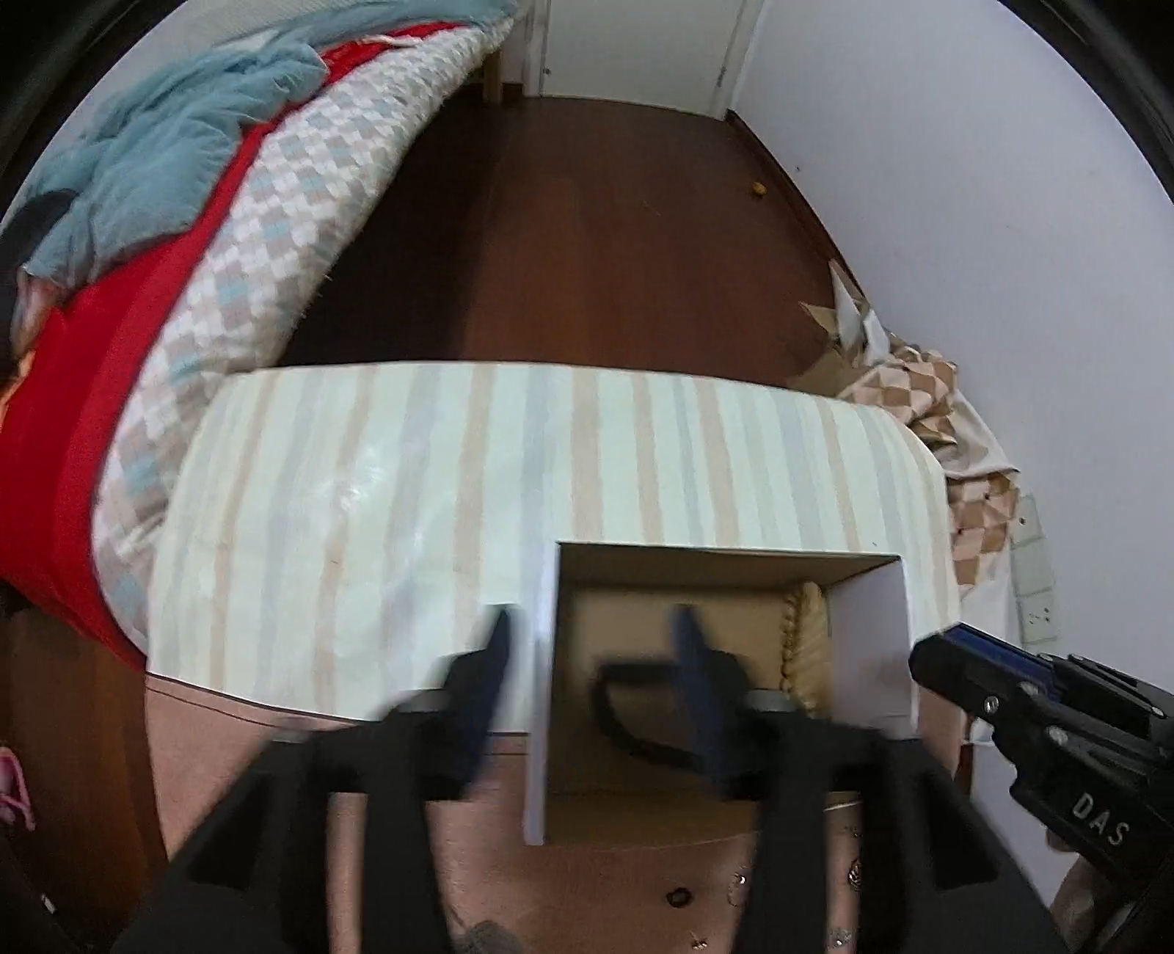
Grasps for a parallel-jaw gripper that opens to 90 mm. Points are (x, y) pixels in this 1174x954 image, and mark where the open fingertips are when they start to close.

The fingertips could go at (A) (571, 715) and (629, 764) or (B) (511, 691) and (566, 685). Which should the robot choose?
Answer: B

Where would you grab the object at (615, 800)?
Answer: [[495, 782], [576, 737]]

